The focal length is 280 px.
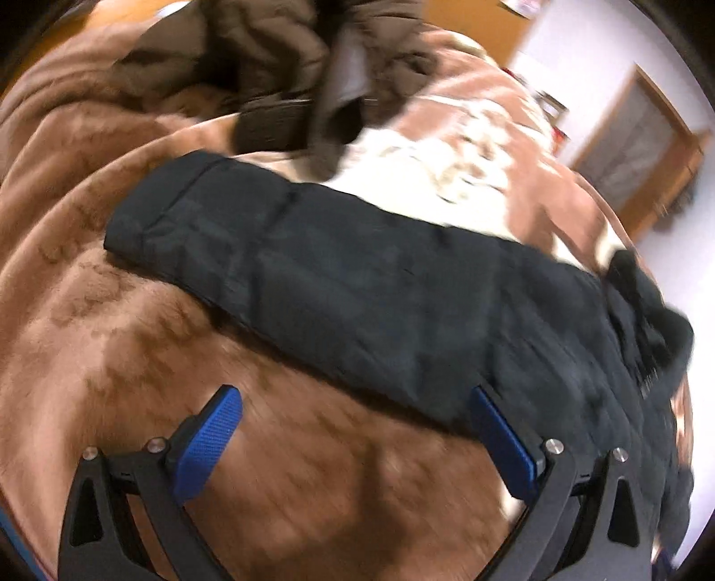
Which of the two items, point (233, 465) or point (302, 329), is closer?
point (233, 465)

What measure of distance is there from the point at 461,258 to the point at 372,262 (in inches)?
2.42

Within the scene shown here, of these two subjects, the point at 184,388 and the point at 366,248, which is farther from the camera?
the point at 366,248

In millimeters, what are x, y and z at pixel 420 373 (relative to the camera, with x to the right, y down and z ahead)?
(36, 36, 140)

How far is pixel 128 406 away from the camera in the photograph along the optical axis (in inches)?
3.77

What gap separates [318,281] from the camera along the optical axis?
14.6cm

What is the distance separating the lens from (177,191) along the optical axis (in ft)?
0.469

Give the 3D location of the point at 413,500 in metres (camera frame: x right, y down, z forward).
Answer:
(0.033, 0.107, 0.121)

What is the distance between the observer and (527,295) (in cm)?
16.1

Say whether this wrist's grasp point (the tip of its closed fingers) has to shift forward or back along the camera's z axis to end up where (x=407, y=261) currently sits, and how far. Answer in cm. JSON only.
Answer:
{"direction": "forward", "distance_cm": 3.5}

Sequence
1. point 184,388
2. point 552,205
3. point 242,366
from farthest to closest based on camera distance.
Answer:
point 552,205 > point 242,366 > point 184,388

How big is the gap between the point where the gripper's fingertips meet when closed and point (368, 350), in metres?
0.017

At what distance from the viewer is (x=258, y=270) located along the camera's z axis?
13.9cm

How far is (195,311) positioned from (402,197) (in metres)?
0.207

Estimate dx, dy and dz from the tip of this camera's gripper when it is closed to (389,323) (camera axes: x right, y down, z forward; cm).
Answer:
(1.9, -2.5, 1.6)

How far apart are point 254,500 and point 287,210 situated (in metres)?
0.162

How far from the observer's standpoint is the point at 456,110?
345mm

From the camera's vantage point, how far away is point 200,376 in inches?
5.00

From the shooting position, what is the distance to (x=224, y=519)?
0.278 feet

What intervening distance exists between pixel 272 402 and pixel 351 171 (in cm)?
21.2

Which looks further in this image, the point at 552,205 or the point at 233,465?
the point at 552,205

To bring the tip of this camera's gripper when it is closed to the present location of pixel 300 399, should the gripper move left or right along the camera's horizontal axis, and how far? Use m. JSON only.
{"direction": "left", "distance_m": 0.028}

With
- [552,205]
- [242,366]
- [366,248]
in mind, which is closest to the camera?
[242,366]

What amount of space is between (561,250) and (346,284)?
0.408m

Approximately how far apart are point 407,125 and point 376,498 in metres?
0.440

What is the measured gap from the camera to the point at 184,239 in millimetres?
132

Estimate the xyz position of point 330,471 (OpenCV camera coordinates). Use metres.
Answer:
(-0.011, 0.083, 0.120)
